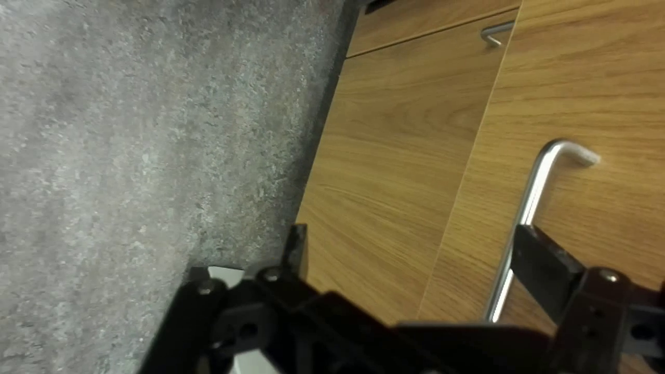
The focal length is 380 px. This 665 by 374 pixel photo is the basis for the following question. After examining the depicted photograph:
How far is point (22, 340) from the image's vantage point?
77.2 cm

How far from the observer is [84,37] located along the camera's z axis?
2.314 ft

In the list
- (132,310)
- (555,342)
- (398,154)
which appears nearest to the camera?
(555,342)

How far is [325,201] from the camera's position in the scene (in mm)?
694

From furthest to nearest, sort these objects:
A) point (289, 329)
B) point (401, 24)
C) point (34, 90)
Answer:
point (34, 90), point (401, 24), point (289, 329)

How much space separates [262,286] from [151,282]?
83.2cm

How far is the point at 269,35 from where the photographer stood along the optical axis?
822 mm

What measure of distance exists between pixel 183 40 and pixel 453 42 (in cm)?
54.7

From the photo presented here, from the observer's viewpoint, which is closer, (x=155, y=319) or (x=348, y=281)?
(x=348, y=281)

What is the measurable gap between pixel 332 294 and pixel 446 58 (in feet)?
1.468

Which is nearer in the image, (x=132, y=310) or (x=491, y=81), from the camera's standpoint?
(x=491, y=81)

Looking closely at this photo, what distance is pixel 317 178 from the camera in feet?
2.487

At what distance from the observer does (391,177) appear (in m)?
0.522

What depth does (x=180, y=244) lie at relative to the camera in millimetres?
837

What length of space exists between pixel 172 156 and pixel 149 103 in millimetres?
112

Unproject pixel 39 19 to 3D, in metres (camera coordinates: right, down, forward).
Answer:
(-0.522, -0.299, 0.677)

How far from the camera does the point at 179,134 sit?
0.794m

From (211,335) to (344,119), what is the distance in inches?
25.31

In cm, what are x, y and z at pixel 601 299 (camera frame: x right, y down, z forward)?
(6.7, 2.8, 9.6)

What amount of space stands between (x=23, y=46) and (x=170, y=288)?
53.8 centimetres

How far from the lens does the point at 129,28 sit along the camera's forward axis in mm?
728

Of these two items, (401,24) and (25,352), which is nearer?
(401,24)

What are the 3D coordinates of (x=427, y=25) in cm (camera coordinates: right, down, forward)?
(13.2, -22.9, 53.9)
